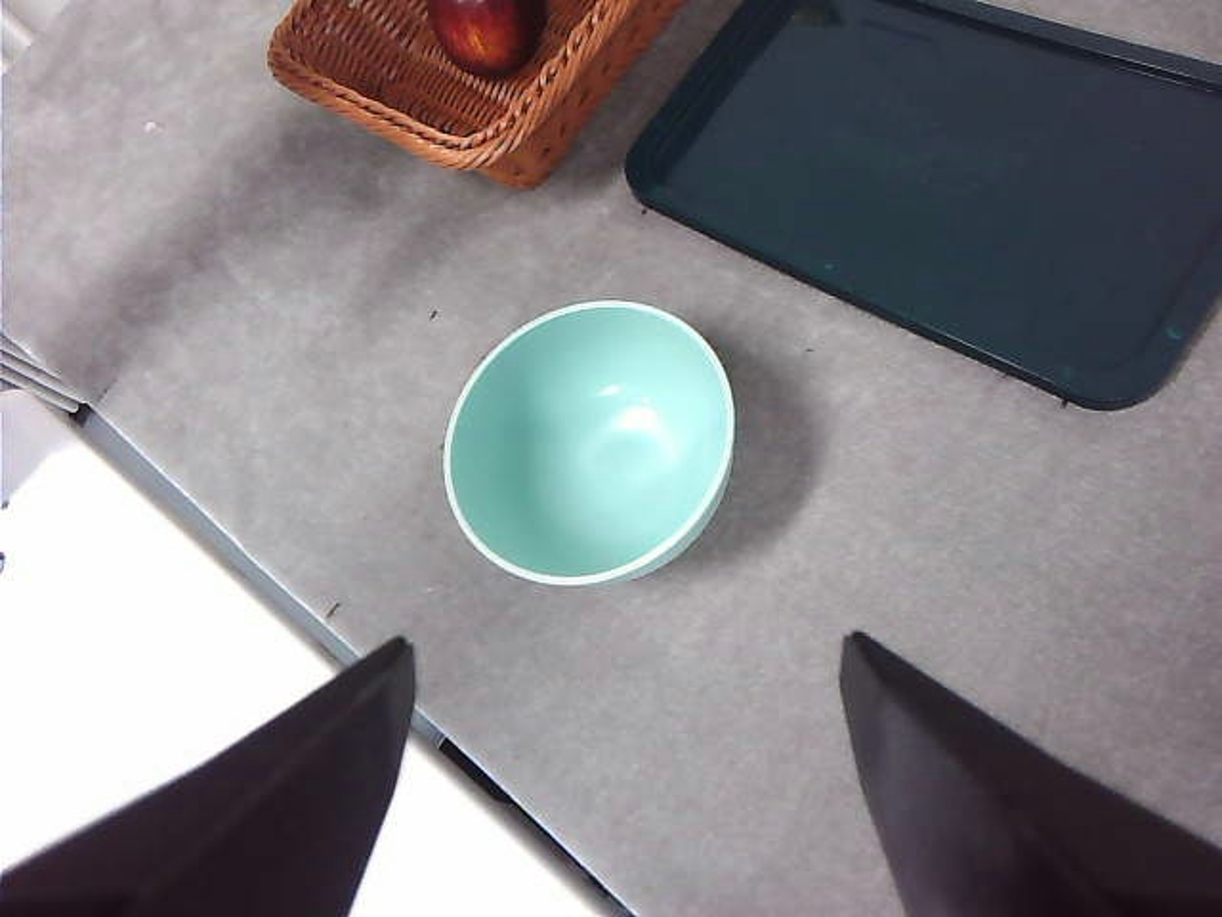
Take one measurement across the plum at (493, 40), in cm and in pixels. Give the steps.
Real size: about 5.6 cm
Endpoints: (438, 40), (539, 40)
Apparent size = 539 - 438 = 101 px
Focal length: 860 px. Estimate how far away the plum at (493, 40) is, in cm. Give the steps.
Depth = focal length * real size / apparent size = 860 * 5.6 / 101 = 47.7 cm
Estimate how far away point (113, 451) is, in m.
0.490
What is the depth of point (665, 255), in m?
0.425
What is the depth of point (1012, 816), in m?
0.077
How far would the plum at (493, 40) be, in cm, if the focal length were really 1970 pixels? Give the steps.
Depth = focal length * real size / apparent size = 1970 * 5.6 / 101 = 109.2 cm
